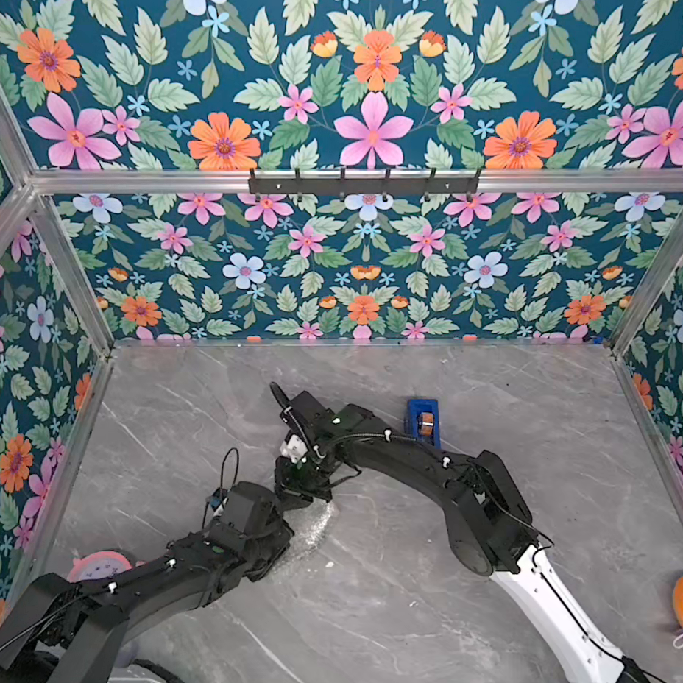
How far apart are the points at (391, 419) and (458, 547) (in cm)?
47.1
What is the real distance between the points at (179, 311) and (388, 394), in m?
0.494
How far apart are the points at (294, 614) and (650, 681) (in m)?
0.495
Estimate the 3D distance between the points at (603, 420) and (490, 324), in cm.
31.7
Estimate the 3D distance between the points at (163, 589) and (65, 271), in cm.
78.2
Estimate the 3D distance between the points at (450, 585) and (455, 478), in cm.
32.7
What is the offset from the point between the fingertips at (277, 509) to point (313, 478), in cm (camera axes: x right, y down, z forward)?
6.8, -7.1, -9.1
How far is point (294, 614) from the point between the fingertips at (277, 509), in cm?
18.1
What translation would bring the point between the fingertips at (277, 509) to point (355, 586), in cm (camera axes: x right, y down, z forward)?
13.7, 10.9, -7.7
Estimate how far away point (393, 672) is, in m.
0.803
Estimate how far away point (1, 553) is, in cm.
90.7
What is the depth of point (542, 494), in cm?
98.6
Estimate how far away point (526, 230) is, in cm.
104.8
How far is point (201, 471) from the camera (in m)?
1.024
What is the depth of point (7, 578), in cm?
92.4
